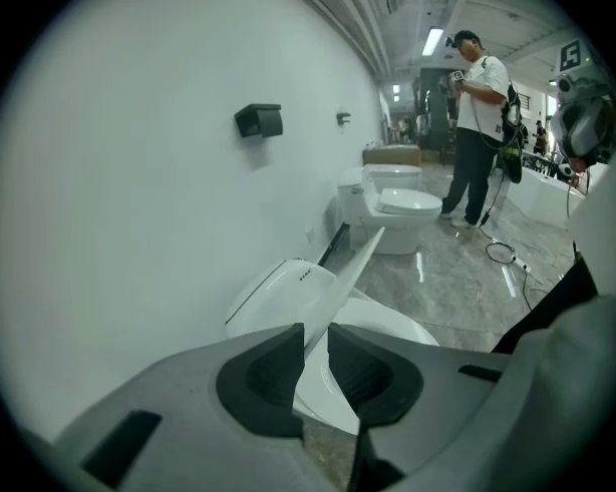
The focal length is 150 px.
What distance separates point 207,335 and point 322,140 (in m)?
1.357

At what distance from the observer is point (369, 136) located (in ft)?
7.511

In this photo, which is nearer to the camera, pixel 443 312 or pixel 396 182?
pixel 443 312

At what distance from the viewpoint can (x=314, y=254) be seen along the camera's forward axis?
112.7 centimetres

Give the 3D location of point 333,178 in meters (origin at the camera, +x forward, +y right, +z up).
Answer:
(1.253, 0.220, 0.588)

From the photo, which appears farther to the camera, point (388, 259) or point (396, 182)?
point (396, 182)

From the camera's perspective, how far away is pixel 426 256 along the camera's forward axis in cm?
104.1

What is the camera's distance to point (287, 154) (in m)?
0.739

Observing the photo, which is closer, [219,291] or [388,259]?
[219,291]

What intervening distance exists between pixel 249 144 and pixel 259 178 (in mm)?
150

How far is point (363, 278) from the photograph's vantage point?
1.059 meters

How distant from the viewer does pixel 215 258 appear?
1.639 feet

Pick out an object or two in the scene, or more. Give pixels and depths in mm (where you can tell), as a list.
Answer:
- thin lid [356,264]
- black paper holder [259,119]: 450 mm
- seat [391,329]: 380 mm

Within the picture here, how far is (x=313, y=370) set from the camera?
0.335m

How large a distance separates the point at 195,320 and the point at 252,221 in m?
0.441

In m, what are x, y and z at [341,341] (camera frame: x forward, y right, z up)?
(0.083, 0.020, -0.059)

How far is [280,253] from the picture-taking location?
2.626 feet

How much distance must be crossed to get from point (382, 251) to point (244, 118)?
1228mm
